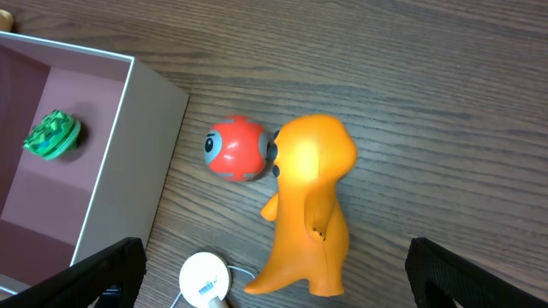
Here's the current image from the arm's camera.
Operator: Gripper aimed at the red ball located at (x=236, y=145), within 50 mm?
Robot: Yes.
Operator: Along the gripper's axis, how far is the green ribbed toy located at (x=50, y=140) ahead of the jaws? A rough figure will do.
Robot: It's 181 mm.
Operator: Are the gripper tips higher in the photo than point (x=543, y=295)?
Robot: Yes.
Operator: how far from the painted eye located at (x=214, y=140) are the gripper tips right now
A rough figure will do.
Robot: Roughly 148 mm.
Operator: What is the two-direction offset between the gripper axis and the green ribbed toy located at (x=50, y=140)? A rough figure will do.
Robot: Move 222 mm left and 32 mm down.
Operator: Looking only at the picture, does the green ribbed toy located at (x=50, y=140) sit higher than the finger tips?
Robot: Yes.
